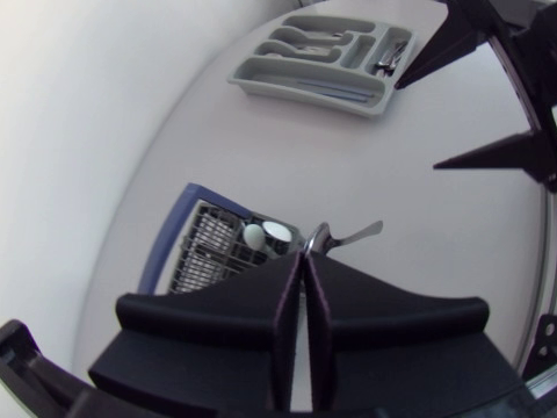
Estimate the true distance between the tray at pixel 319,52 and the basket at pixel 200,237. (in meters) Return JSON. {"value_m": 0.470}
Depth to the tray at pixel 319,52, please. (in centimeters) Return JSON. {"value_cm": 51.2}
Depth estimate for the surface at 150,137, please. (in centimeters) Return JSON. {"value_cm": 67.8}
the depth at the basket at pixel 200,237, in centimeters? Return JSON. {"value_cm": 31.9}
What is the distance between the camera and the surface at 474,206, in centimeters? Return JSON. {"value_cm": 30.1}
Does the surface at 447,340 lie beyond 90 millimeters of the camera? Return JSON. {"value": false}
